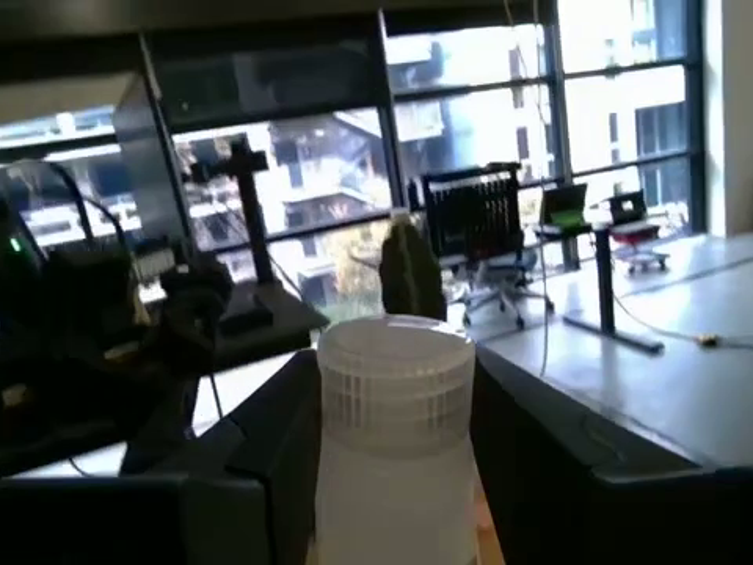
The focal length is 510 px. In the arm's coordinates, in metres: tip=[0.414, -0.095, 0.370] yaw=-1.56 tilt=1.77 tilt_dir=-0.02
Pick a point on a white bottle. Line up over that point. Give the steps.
White bottle: pixel (396, 416)
Where the gripper would land: (397, 370)
Error right in the picture ≈ -0.002 m
Error up in the picture ≈ -0.019 m
Picture right, in the arm's axes = (cos(yaw), sin(yaw)) = (cos(-1.56), sin(-1.56)) = (0.011, -1.000)
Picture up, in the arm's axes = (-sin(yaw), cos(yaw)) = (1.000, 0.011)
Move = error right × picture right + error up × picture up = -0.002 × (0.011, -1.000) + (-0.019) × (1.000, 0.011) = (-0.019, 0.002) m
Target = tip + move = (0.414, -0.095) + (-0.019, 0.002) = (0.395, -0.093) m
Distance to move = √((-0.019)² + 0.002²) = 0.019 m
Lined up before the move (within 0.02 m)? 0.019 < 0.02, so yes
